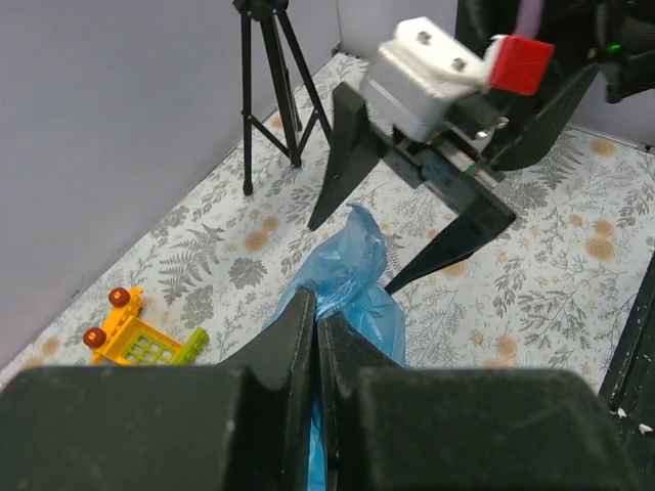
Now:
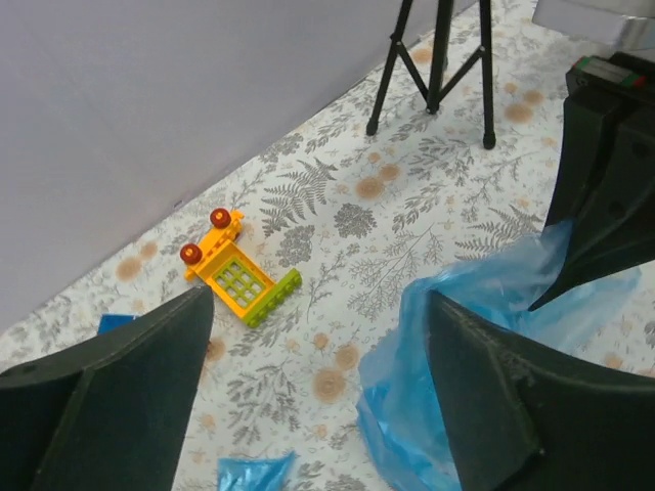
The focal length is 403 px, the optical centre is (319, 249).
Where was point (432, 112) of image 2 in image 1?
[296, 166]
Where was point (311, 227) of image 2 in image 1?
[209, 287]
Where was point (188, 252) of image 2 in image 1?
[91, 336]
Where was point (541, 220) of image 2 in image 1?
[401, 236]
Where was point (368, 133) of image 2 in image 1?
[246, 194]
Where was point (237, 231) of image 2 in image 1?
[140, 306]
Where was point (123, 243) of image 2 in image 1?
[21, 347]
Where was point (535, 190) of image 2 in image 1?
[391, 214]
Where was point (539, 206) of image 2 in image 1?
[397, 225]
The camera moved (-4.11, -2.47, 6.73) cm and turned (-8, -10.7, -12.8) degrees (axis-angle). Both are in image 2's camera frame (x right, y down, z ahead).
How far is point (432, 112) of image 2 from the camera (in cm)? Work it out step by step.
Match in image 1: (296, 166)
Lens distortion: small
With the camera's turn undone = (296, 166) rotated by (8, 10.7, 12.8) degrees = (398, 110)
Shift in x = 398 - 432 = -34 px
Pixels from centre = 398 - 319 = 79 px
Depth = (focal length * move right - pixels from centre * move ahead) / shift = (403 * (-4.11) - 79 * 6.73) / (-34) = (-1656.33 - 531.67) / (-34) = -2188 / (-34) = 64.4 cm
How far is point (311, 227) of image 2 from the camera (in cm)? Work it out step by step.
Match in image 1: (209, 287)
Lens distortion: small
With the camera's turn undone = (209, 287) rotated by (8, 10.7, 12.8) degrees = (287, 214)
Shift in x = 287 - 311 = -24 px
Pixels from centre = 287 - 319 = -32 px
Depth = (focal length * move right - pixels from centre * move ahead) / shift = (403 * (-4.11) - (-32) * 6.73) / (-24) = (-1656.33 - (-215.36)) / (-24) = -1440.97 / (-24) = 60.0 cm
